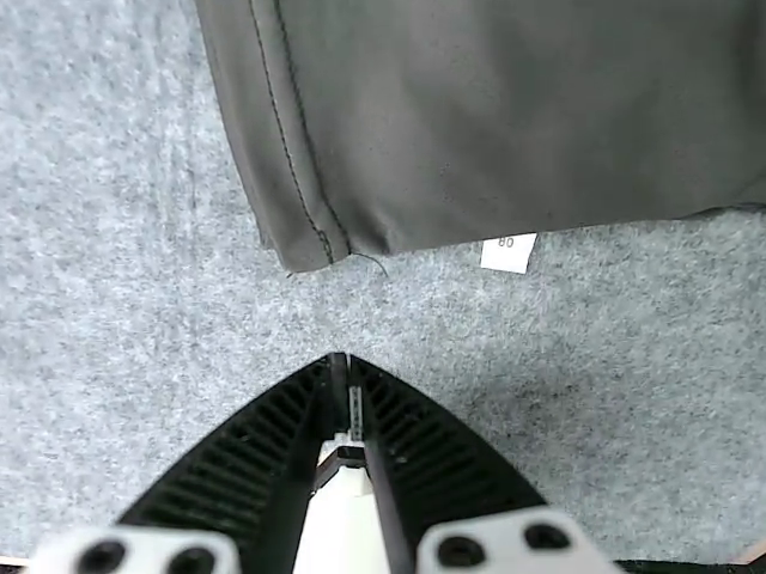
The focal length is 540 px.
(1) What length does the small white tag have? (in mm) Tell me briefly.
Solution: Along its longest axis, the small white tag measures 16 mm.
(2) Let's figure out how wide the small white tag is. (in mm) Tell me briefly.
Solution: A grasp on the small white tag requires a jaw opening of about 11 mm.
